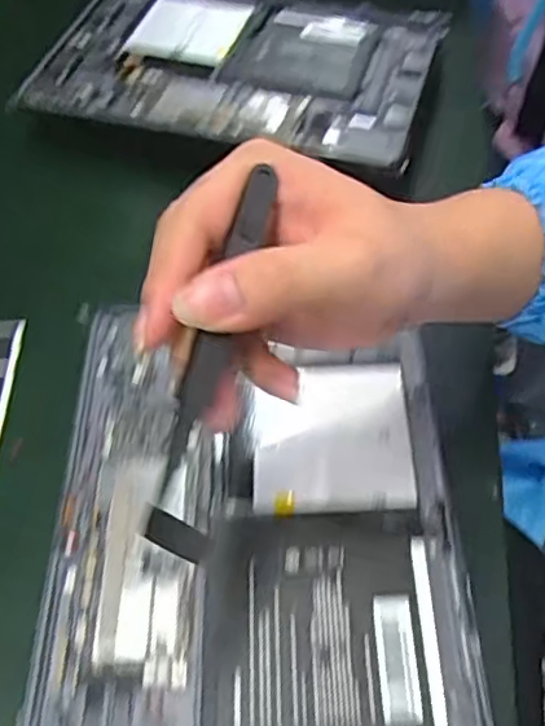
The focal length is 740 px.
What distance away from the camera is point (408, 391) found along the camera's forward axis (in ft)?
1.162

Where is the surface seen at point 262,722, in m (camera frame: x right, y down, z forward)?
(-0.004, 0.133, 0.269)

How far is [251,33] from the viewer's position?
0.561 m

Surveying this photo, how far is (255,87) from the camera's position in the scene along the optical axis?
51.5 cm

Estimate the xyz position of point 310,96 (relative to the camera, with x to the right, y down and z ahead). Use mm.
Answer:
(26, -178, 505)

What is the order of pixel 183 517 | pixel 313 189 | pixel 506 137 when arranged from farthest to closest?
pixel 506 137 > pixel 183 517 > pixel 313 189

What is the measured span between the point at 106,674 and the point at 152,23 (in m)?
0.462

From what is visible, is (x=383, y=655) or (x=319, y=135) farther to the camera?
(x=319, y=135)

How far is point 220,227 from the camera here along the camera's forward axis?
9.42 inches

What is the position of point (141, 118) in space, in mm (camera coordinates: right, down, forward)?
(-83, -158, 500)

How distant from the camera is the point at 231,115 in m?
0.495

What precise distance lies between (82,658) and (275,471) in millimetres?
108

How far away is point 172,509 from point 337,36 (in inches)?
15.48

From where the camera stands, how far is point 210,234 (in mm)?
237

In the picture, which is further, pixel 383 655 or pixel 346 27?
pixel 346 27

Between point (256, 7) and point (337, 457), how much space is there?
0.395 m

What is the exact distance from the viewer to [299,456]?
13.26 inches

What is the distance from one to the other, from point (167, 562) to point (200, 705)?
0.060 meters

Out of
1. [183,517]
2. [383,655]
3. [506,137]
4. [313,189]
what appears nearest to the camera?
[313,189]

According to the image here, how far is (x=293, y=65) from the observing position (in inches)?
21.28

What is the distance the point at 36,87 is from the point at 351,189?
34.8 cm

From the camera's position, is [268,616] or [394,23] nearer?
[268,616]

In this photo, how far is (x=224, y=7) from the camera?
1.896 feet
